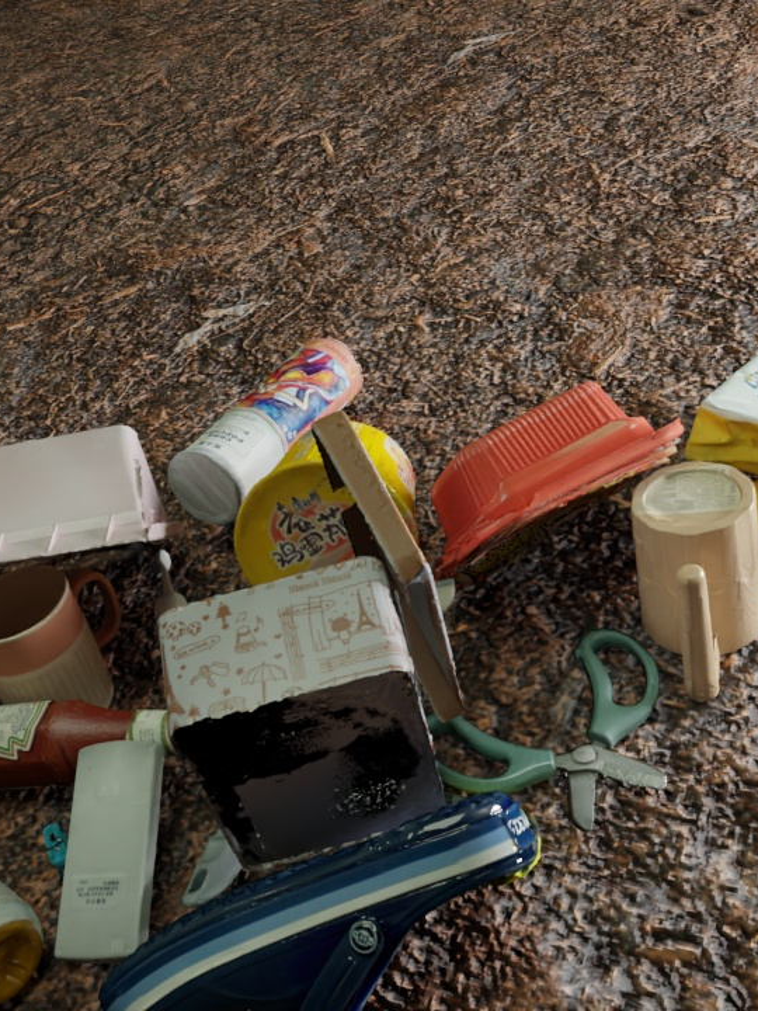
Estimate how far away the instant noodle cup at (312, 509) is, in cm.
97.9
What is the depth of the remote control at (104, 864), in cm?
80.1
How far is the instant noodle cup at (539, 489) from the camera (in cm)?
90.9
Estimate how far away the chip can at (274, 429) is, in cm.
112.0
